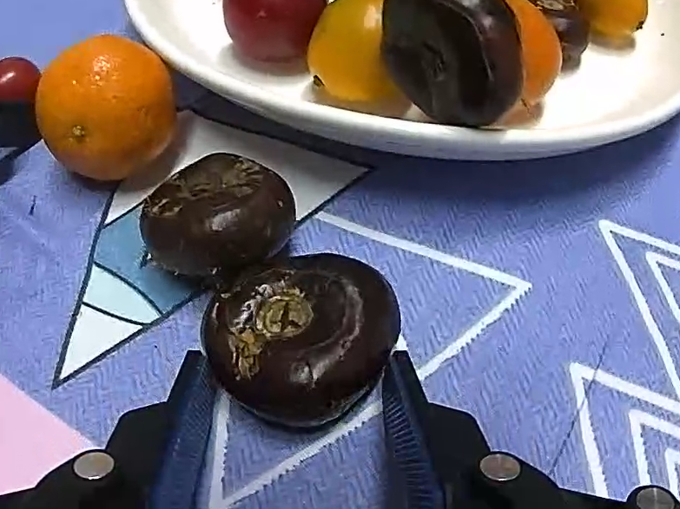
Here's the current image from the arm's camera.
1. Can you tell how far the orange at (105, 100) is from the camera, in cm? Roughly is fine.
14 centimetres
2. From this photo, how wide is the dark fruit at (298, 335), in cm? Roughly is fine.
4 centimetres
